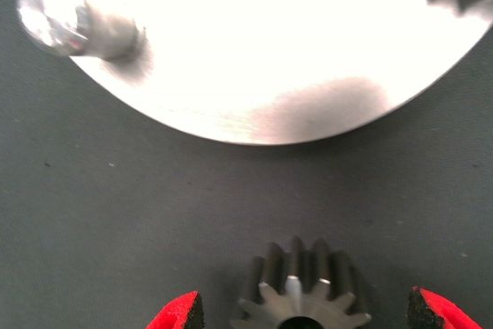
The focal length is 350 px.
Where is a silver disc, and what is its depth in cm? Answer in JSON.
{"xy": [282, 66], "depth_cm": 9.0}
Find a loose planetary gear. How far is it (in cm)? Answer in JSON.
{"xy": [300, 327], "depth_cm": 10.9}
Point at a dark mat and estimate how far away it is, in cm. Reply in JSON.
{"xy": [91, 237], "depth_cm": 12.4}
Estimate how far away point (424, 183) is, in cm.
10.7
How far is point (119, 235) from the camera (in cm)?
12.3
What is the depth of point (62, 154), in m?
0.113
